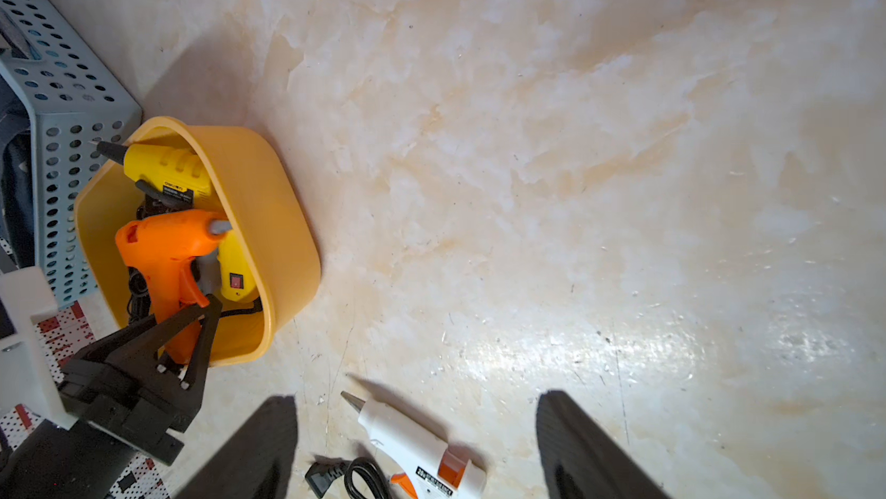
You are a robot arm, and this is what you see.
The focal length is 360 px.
**Question:** How far must the fingertips go to be at the orange glue gun @ (159,243)?
[1] 40.8 in
[2] 9.7 in
[3] 19.9 in
[4] 4.7 in
**Answer:** 2

**Question:** fingertips to the blue basket @ (78,104), forward component along the gripper's axis only?
[1] 19.4 in
[2] 9.7 in
[3] 38.8 in
[4] 77.8 in
**Answer:** 2

**Question:** How far is the white glue gun @ (442,479) from where the fingertips are?
[1] 8.3 in
[2] 18.0 in
**Answer:** 1

**Question:** Does reaching the blue basket @ (78,104) mean moving the hand left or right?
[1] left
[2] right
**Answer:** 1

